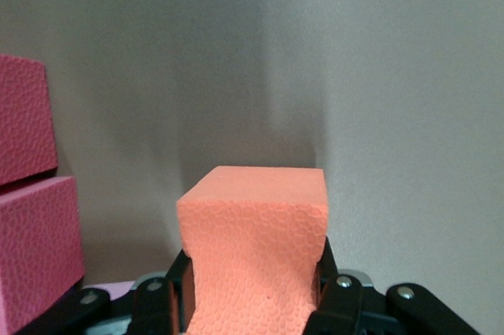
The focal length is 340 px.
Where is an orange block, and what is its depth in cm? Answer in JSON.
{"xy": [254, 221], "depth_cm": 12.7}
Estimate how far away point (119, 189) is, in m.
0.196
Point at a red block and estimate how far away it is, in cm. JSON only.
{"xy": [28, 147], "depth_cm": 16.9}
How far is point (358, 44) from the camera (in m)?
0.195
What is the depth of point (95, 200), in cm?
19.6
